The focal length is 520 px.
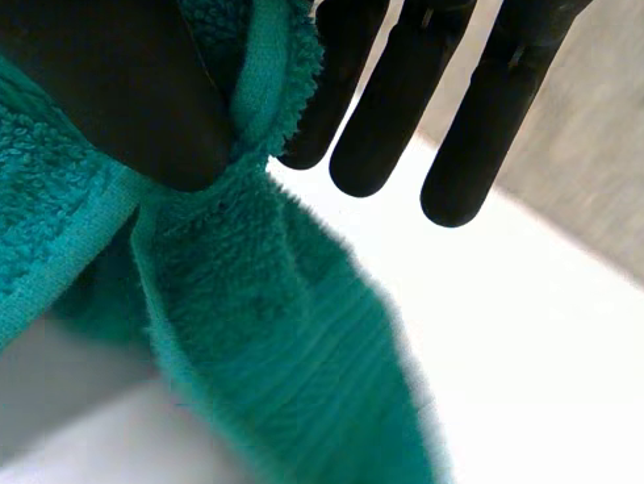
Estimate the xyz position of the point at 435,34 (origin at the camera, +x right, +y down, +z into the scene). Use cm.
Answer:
(2.9, -5.3, 13.0)

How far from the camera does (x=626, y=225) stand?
0.509 meters

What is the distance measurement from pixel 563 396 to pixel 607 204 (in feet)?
1.072

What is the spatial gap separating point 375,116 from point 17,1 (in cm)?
9.2

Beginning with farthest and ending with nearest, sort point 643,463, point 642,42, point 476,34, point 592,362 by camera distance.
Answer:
1. point 476,34
2. point 642,42
3. point 592,362
4. point 643,463

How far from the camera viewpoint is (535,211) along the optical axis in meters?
0.561

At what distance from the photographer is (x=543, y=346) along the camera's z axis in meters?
0.292

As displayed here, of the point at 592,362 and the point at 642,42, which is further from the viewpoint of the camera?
the point at 642,42

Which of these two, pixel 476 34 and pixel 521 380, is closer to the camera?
pixel 521 380

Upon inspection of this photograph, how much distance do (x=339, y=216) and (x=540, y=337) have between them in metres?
0.132

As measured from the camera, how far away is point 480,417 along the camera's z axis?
21.3 cm

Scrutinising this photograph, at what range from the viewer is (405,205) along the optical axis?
380mm

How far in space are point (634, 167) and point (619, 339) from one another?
221 mm

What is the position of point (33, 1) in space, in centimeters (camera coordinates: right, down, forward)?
(-3.7, -3.0, 6.1)

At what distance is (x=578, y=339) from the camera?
323mm

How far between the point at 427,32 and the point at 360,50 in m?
0.018

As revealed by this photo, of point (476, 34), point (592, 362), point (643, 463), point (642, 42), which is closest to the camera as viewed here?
point (643, 463)

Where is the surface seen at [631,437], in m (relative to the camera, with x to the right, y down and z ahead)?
(0.144, 0.091, 0.254)

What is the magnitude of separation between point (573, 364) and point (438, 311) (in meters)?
0.085

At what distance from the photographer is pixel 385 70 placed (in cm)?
13.5

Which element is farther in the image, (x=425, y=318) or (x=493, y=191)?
(x=493, y=191)

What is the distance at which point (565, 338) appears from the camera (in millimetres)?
315

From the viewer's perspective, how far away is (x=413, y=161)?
504 millimetres
